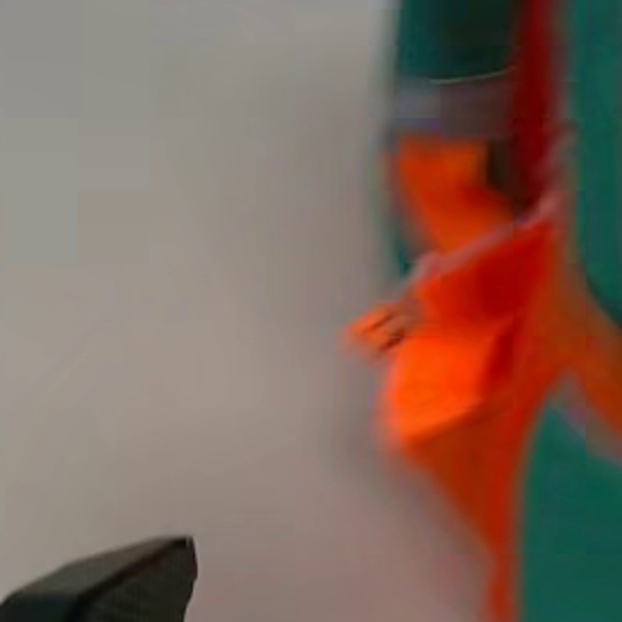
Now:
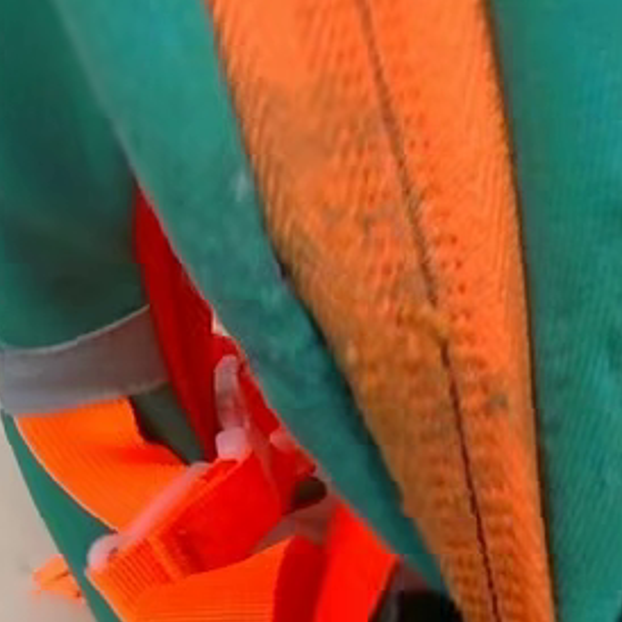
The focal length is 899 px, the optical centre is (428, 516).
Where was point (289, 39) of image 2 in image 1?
out of view
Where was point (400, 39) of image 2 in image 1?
out of view
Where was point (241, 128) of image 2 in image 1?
out of view
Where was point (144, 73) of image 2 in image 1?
out of view
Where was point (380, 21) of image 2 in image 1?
out of view
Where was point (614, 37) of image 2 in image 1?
out of view
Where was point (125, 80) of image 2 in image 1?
out of view
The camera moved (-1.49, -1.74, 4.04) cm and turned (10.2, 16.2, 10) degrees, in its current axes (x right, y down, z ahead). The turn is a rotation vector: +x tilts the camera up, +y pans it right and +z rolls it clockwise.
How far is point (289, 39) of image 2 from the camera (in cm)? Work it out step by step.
Match in image 1: out of view, so can't triangulate
Estimated depth ≈ 6.1 cm
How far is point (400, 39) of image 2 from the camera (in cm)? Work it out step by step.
Match in image 1: out of view, so can't triangulate
Estimated depth ≈ 6.1 cm
